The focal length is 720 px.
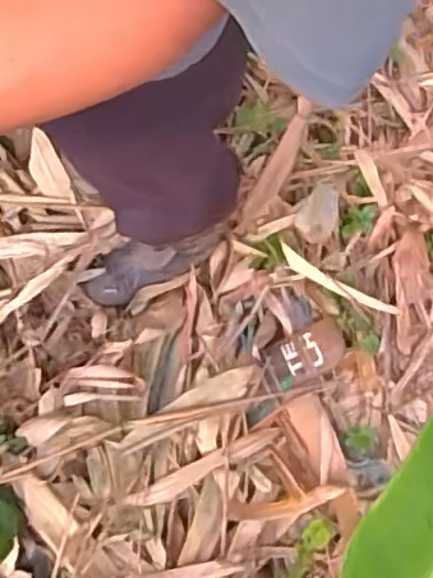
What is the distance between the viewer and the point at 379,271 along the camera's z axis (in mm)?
1300

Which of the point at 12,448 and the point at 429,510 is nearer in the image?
the point at 429,510

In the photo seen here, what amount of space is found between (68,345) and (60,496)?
250mm

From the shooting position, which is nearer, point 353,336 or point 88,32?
point 88,32

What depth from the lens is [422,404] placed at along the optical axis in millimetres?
1225

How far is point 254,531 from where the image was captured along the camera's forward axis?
1163 millimetres

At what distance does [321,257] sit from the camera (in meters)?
1.278

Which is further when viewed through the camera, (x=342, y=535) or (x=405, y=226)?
(x=405, y=226)

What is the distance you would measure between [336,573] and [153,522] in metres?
0.299

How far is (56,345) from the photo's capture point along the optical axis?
1.242m

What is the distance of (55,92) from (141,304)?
933mm

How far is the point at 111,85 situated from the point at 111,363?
3.014 ft

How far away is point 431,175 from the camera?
4.261 feet

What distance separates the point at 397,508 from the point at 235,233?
0.729 meters

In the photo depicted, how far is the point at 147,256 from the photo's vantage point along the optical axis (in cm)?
126.0

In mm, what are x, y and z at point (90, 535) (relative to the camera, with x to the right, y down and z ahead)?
(-200, 389, 1172)

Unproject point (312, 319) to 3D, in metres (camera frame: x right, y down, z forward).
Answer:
(0.165, 0.050, 1.227)

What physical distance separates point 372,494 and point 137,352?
452mm

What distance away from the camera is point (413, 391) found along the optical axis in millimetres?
1230

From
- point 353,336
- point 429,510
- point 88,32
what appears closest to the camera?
point 88,32

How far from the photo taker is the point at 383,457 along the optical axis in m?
1.180

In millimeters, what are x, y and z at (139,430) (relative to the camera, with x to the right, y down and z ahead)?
(-118, 216, 1125)

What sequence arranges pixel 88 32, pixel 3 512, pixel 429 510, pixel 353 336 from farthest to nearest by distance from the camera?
pixel 353 336 → pixel 3 512 → pixel 429 510 → pixel 88 32
